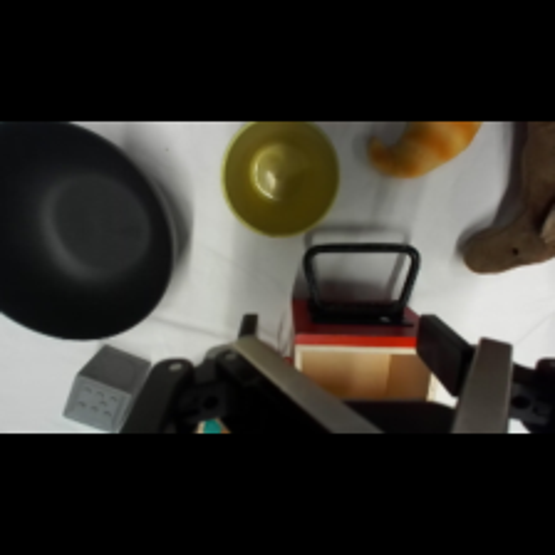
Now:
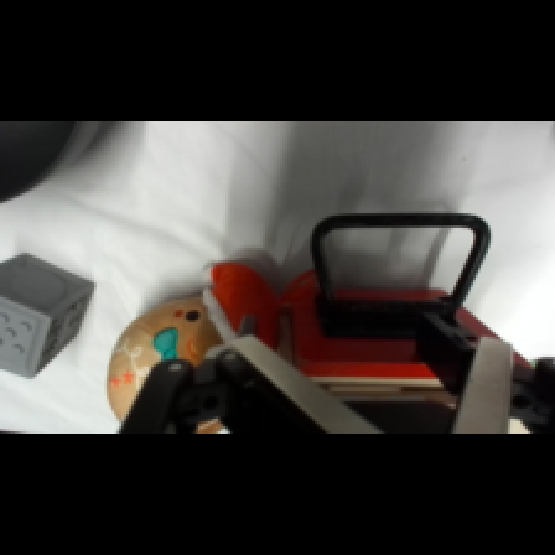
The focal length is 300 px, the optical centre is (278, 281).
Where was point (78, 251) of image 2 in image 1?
[141, 343]
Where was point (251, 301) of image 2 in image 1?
hidden
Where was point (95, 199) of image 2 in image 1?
[155, 312]
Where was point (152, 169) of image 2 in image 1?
[193, 294]
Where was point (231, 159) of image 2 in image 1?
[245, 287]
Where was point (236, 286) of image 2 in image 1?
hidden
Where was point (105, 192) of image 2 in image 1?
[162, 307]
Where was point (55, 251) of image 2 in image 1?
[126, 343]
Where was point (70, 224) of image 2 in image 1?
[138, 326]
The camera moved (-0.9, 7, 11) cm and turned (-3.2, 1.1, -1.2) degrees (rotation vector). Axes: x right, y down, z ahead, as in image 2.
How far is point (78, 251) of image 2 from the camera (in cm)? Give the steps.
In image 1: (141, 343)
Lens distortion: small
Corrected for the turn = (141, 343) rotated by (3.2, -1.1, 1.2) degrees = (134, 323)
Disparity in y = 323 - 251 = 72 px
Pixels from centre = 323 - 281 = 42 px
Depth = (focal length * move down - pixels from centre * move ahead) / disparity = (300 * 7 - 42 * 11) / 72 = (2100 - 462) / 72 = 1638 / 72 = 22.8 cm
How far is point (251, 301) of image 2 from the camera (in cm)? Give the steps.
In image 1: hidden, so can't triangulate
Depth ≈ 18.9 cm
